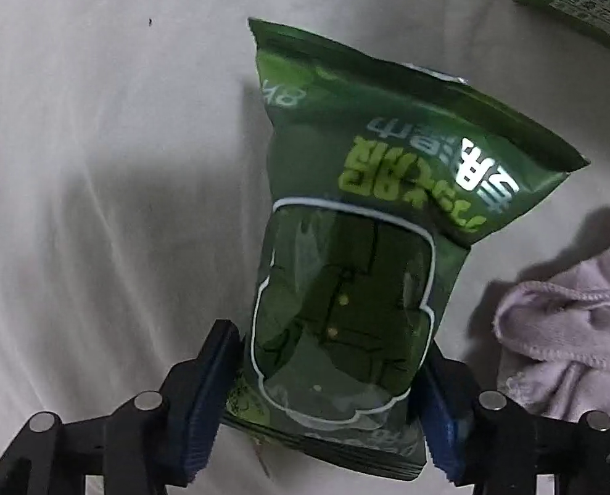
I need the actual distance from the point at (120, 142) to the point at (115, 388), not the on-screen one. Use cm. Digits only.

8.6

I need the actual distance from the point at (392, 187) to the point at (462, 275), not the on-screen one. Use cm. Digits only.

4.3

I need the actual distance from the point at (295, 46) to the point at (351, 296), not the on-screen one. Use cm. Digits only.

5.3

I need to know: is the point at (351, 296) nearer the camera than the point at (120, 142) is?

yes

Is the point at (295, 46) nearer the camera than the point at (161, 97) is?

yes

